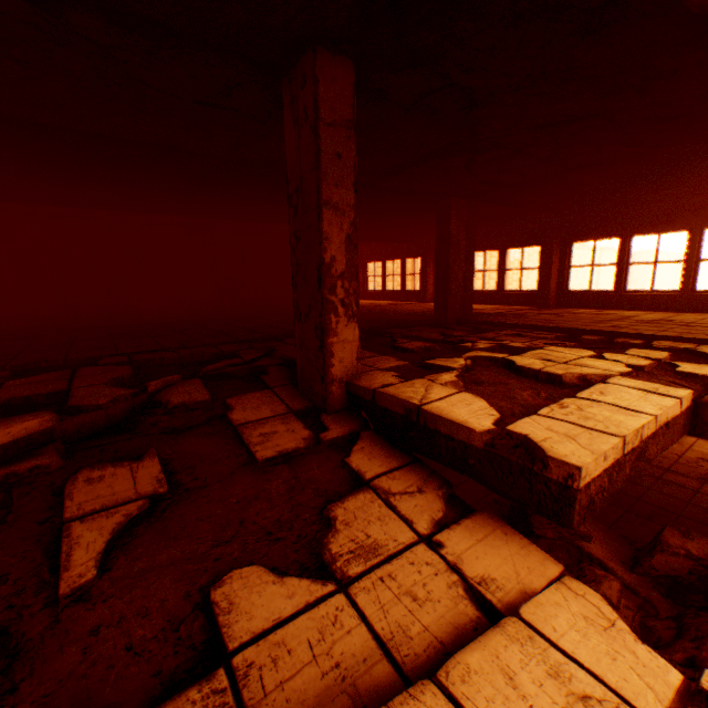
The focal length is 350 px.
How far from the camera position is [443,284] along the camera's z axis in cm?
816

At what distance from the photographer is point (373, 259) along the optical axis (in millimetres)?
17969

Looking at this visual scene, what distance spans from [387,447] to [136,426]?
2110 millimetres

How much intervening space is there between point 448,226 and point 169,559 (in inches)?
305

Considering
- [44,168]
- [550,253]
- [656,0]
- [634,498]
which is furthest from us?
[550,253]

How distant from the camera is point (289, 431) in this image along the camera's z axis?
9.79 feet

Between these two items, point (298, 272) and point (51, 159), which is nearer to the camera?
point (298, 272)

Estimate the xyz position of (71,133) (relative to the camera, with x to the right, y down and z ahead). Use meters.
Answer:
(-3.33, -2.60, 4.18)

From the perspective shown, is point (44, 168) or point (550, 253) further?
point (550, 253)

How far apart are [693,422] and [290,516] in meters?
3.30

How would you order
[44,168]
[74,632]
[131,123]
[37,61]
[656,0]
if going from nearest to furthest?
[74,632] → [656,0] → [37,61] → [131,123] → [44,168]

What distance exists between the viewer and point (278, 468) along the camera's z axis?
262 cm

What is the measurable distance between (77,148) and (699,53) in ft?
20.7

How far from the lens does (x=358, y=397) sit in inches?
127

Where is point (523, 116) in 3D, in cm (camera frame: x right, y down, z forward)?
(179, -250, 373)

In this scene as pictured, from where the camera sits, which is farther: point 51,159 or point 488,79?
point 51,159

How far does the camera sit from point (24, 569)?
176 centimetres

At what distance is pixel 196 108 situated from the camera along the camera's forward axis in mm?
3652

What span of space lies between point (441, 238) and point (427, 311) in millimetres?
2920

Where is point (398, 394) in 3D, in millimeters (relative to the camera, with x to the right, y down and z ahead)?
(359, 323, 2834)

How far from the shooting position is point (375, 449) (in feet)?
9.32

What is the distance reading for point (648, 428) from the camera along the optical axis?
228cm

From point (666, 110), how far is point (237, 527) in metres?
5.04
